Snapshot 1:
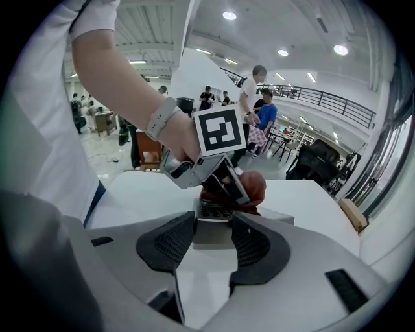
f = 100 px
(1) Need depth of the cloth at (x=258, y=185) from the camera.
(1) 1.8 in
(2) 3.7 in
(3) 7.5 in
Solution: 3
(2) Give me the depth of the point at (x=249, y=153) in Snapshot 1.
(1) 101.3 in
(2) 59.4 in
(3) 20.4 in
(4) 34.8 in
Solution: 1
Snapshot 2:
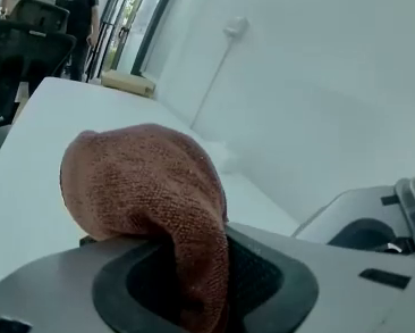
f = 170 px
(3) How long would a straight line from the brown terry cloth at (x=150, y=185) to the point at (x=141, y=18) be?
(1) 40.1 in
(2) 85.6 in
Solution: 2
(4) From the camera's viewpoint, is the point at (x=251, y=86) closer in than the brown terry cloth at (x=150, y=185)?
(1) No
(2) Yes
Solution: 1
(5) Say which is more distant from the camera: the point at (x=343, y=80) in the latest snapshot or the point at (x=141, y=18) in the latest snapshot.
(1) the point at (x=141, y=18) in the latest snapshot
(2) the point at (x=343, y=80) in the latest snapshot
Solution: 1
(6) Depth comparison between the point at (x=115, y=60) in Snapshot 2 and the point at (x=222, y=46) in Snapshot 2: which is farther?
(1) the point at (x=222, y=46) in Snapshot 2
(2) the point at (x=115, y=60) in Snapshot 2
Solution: 2
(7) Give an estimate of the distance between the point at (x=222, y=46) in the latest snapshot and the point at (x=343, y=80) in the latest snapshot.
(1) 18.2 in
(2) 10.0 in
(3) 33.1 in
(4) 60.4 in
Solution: 1
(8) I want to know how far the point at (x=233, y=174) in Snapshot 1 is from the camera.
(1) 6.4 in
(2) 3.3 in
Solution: 1
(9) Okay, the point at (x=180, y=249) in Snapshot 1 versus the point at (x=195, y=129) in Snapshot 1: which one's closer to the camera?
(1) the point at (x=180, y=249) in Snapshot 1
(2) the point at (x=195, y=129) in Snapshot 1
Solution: 1
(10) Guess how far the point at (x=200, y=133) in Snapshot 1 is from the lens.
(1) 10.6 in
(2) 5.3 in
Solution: 2
